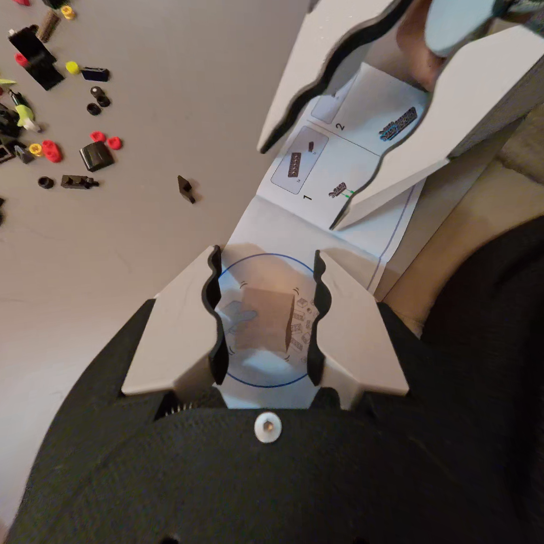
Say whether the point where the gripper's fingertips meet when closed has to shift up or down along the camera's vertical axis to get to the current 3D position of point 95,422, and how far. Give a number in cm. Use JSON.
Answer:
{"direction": "down", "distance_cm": 5.0}

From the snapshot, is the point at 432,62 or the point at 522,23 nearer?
the point at 522,23

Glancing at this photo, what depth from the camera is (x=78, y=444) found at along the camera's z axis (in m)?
0.051

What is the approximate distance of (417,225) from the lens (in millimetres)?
163

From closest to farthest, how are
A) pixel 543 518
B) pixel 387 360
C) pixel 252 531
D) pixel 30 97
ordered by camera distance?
1. pixel 252 531
2. pixel 387 360
3. pixel 543 518
4. pixel 30 97

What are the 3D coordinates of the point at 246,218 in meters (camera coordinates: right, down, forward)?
(-0.017, -0.037, 0.158)

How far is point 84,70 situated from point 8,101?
0.058 meters

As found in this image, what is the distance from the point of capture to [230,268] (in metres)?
0.152

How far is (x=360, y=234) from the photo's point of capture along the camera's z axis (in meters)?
0.160

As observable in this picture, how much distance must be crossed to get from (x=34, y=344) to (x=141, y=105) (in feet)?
0.575

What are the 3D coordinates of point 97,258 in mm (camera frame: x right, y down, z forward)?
(-114, -9, 149)

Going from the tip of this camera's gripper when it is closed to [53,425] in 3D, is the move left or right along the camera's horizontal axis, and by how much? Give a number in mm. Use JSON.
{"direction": "left", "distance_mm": 54}

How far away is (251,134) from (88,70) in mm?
123

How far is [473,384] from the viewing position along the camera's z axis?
0.150m

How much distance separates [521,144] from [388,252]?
1.405 metres

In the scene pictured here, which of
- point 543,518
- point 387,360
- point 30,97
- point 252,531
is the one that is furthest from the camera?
point 30,97

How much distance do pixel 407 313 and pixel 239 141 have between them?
17.1cm

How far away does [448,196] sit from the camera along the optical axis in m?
0.167

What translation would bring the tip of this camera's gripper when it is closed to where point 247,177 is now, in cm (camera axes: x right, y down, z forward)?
(-1.7, -5.3, 1.0)

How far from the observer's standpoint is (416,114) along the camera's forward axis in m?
0.176

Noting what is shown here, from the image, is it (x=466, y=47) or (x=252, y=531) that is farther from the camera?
(x=466, y=47)

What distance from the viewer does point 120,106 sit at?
166mm

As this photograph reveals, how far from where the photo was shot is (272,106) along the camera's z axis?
0.128m

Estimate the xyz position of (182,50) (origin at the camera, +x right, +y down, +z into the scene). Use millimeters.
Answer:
(-69, -170, 175)

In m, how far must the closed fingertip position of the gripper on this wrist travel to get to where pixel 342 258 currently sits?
0.049

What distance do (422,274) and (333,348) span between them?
0.418 feet
